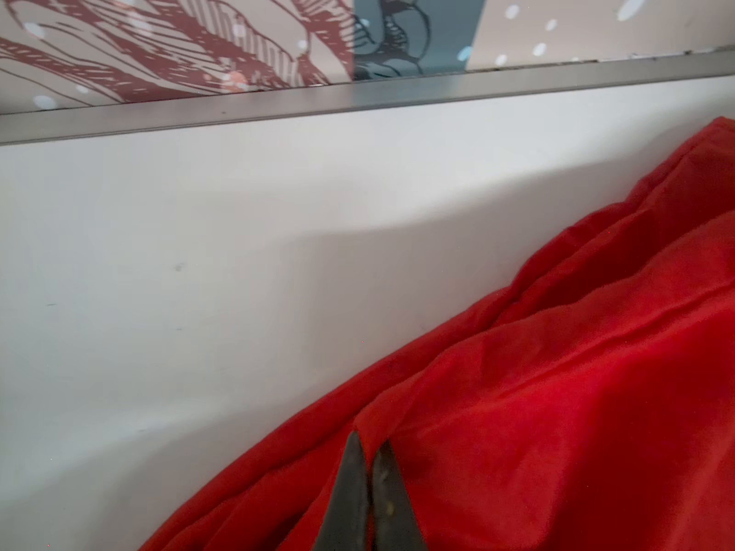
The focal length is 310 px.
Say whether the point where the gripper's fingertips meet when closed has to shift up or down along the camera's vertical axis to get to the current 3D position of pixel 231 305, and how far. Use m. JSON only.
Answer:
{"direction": "up", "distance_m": 0.035}

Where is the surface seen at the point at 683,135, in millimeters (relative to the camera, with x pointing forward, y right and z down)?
(213, 218, -90)

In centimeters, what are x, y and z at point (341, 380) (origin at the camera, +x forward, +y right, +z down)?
(15.8, -1.4, 5.0)

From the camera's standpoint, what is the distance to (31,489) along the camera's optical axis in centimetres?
13.7

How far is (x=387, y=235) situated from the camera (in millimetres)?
179

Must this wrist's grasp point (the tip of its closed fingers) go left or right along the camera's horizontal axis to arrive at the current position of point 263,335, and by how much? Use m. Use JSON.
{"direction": "left", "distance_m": 0.052}

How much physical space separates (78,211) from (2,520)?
0.136 meters

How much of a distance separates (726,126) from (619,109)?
5.9 cm

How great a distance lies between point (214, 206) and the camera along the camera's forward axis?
0.577 ft

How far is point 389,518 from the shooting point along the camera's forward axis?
64mm

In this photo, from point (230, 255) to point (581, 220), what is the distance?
0.661 ft

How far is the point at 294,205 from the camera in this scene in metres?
0.179

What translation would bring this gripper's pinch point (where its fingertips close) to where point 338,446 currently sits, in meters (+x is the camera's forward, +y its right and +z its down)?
(0.038, -0.011, 0.019)

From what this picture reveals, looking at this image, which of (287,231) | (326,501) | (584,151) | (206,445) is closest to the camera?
(326,501)

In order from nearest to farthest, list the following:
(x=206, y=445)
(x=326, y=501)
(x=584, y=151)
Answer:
(x=326, y=501)
(x=206, y=445)
(x=584, y=151)

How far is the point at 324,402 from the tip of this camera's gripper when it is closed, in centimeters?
5.4

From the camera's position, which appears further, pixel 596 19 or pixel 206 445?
pixel 596 19

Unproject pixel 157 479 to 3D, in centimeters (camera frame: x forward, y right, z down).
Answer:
(14.2, -9.6, 8.7)

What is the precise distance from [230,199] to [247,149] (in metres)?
0.032

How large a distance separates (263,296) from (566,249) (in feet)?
0.548

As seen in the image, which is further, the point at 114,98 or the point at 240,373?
the point at 114,98

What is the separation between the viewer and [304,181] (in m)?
0.184

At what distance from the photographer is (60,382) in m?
0.149

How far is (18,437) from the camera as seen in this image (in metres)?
0.142

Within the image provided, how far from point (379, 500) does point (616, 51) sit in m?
0.339

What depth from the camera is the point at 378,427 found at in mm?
95

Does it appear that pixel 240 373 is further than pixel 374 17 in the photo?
No
